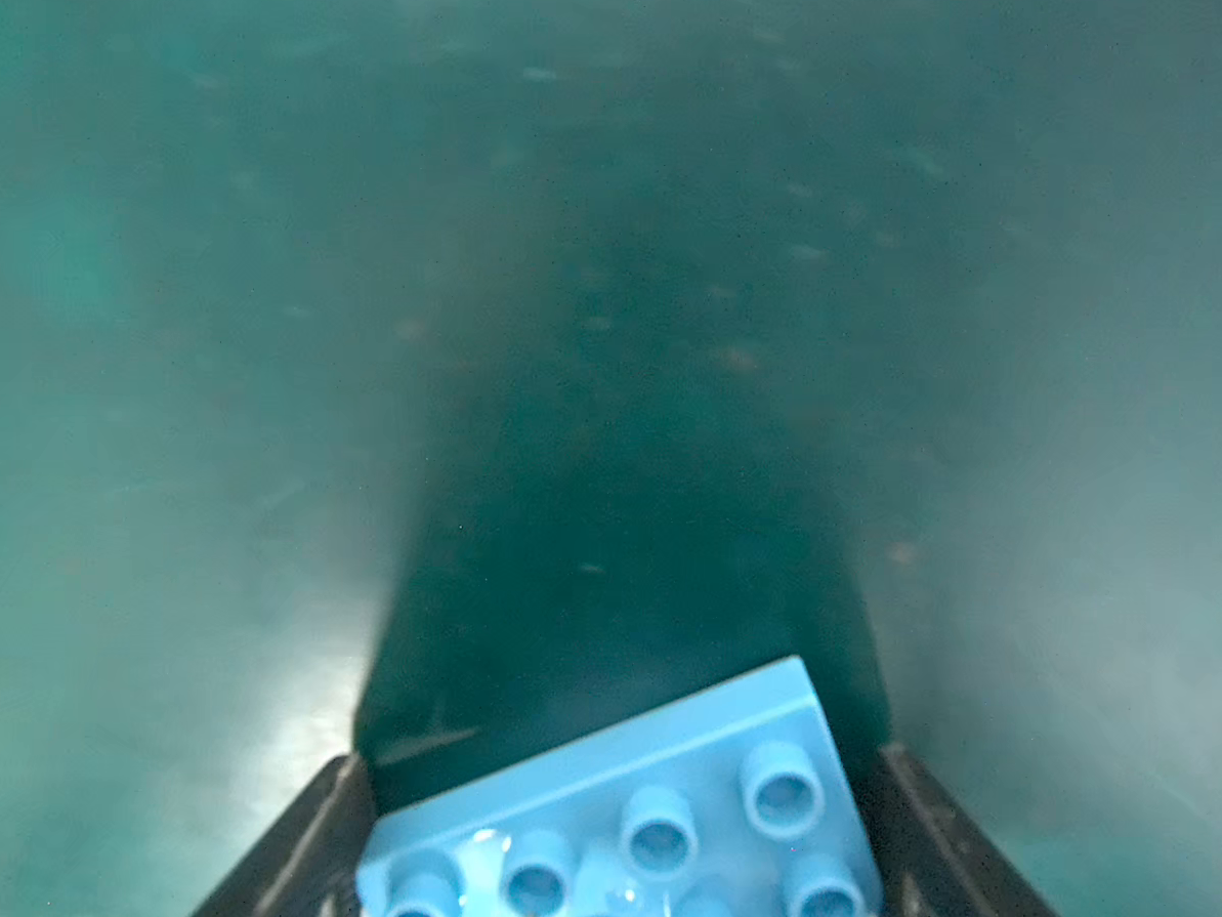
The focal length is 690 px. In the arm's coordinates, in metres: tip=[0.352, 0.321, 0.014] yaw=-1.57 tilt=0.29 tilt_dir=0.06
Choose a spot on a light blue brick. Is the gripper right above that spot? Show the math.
Light blue brick: at (627, 857)
Spot straight below the gripper: (600, 804)
Gap right in the picture ≈ 0.003 m
Gap up in the picture ≈ 0.009 m, after correcting for the viewing angle (in raw pixels, the point is below the landing spot)
Picture right, in the arm's axes = (cos(yaw), sin(yaw)) = (cos(-1.57), sin(-1.57)) = (0.001, -1.000)
Picture up, in the arm's axes = (-sin(yaw), cos(yaw)) = (1.000, 0.001)
Move = gap right * picture right + gap up * picture up = 0.003 * (0.001, -1.000) + 0.009 * (1.000, 0.001) = (0.009, -0.003) m
Goal = tip + move = (0.352, 0.321) + (0.009, -0.003) = (0.361, 0.318) m
Distance to move = sqrt(0.009^2 + (-0.003)^2) = 0.009 m
Lined up (within 0.02 m)? 0.009 < 0.02, so yes
